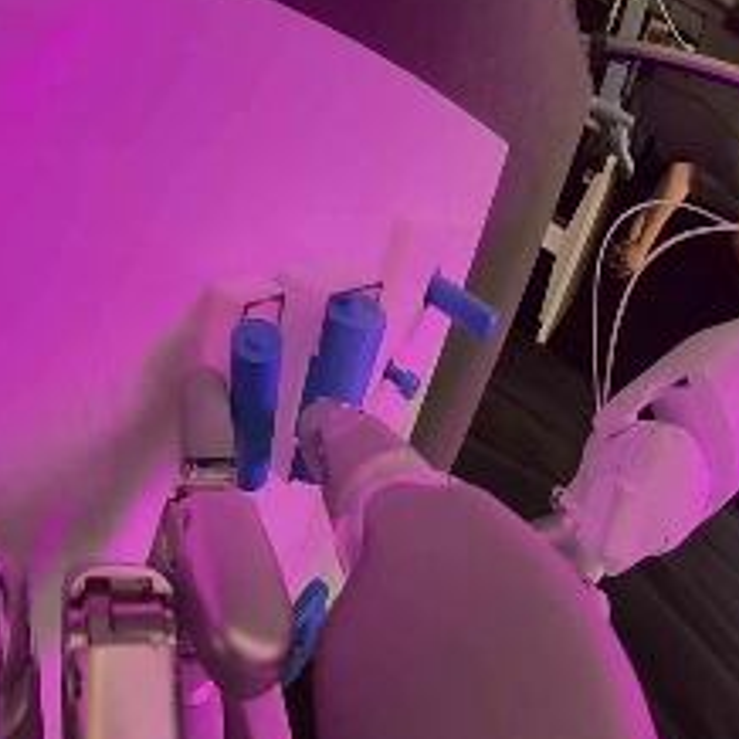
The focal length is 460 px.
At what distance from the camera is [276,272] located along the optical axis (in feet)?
0.491

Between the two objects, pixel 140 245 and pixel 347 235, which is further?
pixel 347 235

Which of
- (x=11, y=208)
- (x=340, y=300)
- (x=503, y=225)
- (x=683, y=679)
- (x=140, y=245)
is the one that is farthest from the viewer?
(x=683, y=679)

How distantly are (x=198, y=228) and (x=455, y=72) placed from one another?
0.520 feet

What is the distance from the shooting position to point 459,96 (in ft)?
0.747

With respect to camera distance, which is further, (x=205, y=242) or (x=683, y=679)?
(x=683, y=679)

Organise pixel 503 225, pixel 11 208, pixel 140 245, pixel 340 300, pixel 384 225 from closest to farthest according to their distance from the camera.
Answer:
pixel 11 208, pixel 140 245, pixel 340 300, pixel 384 225, pixel 503 225

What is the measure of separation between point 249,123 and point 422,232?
13.1cm

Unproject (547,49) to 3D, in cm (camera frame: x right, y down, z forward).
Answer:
(14.4, -20.9, 33.6)

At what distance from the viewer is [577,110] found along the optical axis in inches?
21.64

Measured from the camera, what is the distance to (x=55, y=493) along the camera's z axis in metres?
0.097

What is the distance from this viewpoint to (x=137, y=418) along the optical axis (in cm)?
11.6

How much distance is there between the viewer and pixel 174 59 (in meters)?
0.091

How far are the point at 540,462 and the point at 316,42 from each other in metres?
1.778

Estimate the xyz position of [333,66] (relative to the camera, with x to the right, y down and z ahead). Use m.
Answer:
(-0.009, -0.077, 0.137)

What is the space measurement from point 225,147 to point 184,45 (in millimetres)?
25

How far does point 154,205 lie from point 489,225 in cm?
31.6

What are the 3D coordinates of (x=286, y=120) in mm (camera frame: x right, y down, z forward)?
(-22, -59, 128)

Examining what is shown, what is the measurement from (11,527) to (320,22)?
14.0cm

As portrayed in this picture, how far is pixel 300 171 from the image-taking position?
142mm

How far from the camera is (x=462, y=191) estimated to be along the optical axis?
27.9 centimetres

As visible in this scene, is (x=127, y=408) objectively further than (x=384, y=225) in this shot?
No

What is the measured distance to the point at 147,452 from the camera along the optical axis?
124mm
